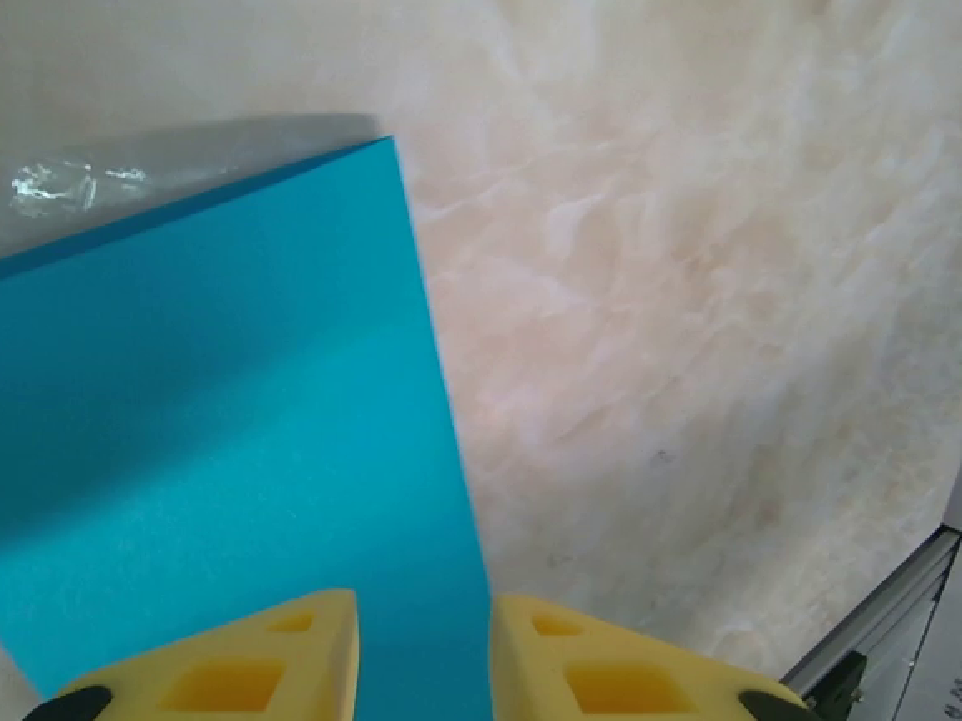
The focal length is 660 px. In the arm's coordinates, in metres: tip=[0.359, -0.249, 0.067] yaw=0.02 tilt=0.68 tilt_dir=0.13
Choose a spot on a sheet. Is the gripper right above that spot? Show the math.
Sheet: pixel (200, 431)
Going straight down, the gripper lands at: (266, 481)
Error right in the picture ≈ -0.012 m
Error up in the picture ≈ 0.015 m
Picture right, in the arm's axes = (cos(yaw), sin(yaw)) = (cos(0.02), sin(0.02)) = (1.000, 0.020)
Picture up, in the arm's axes = (-sin(yaw), cos(yaw)) = (-0.020, 1.000)
Move = error right × picture right + error up × picture up = -0.012 × (1.000, 0.020) + 0.015 × (-0.020, 1.000) = (-0.012, 0.015) m
Target = tip + move = (0.359, -0.249) + (-0.012, 0.015) = (0.347, -0.234) m
Length of the move = √((-0.012)² + 0.015²) = 0.019 m
Lined up (within 0.02 m)? 0.019 < 0.02, so yes
